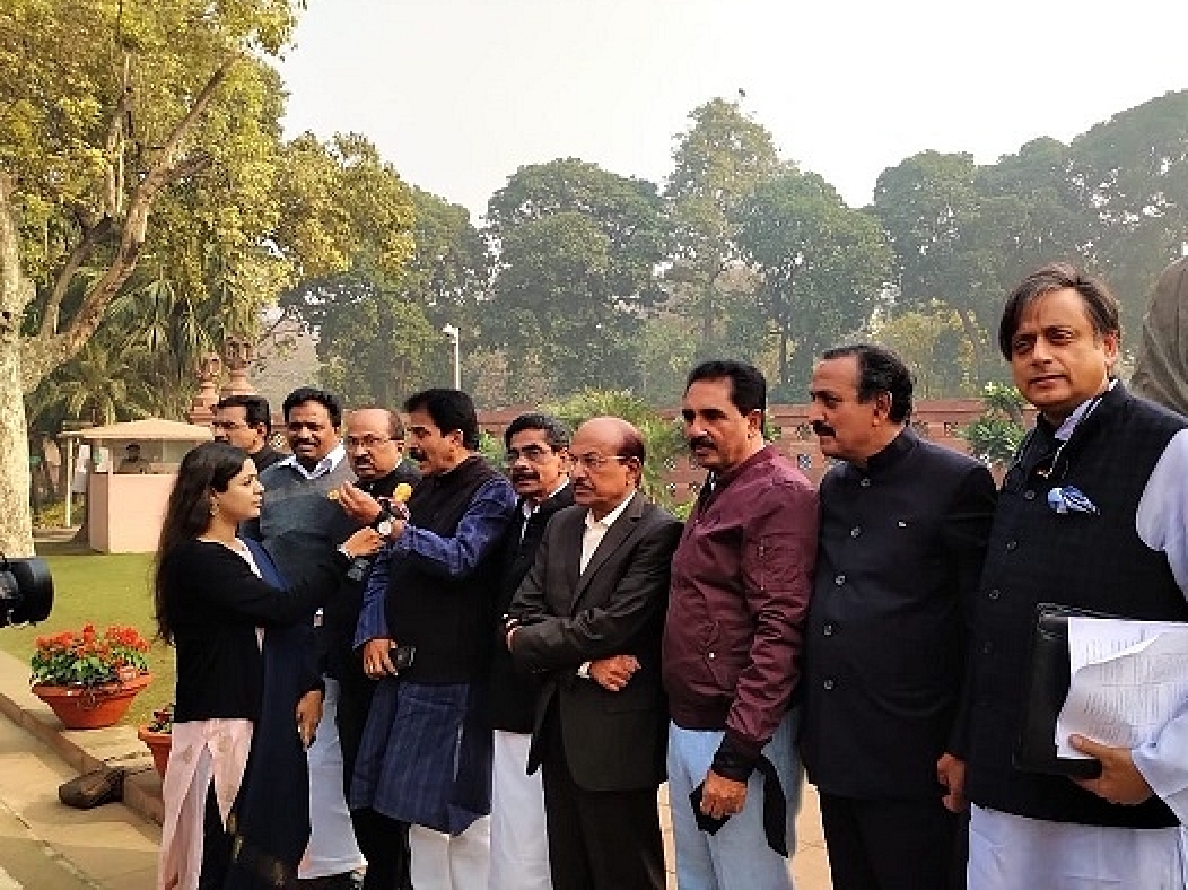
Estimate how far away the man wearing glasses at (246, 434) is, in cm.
446.1
